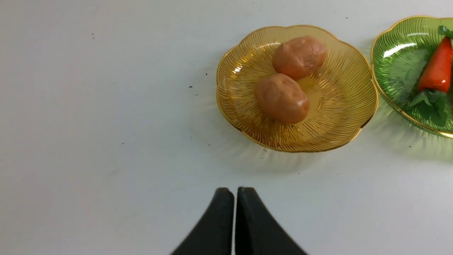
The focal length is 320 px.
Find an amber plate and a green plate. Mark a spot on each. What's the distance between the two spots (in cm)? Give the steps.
Amber plate: pixel (339, 134), depth ≈ 47.3 cm
Green plate: pixel (393, 71), depth ≈ 54.7 cm
Difference in the image plane ≈ 15.8 cm
Depth difference = 54.7 - 47.3 = 7.4 cm
Distance = √(difference in the image plane² + depth difference²) = √(15.8² + 7.4²) = 17.4 cm
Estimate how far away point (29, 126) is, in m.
0.524
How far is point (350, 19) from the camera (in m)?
0.621
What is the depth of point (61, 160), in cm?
49.2
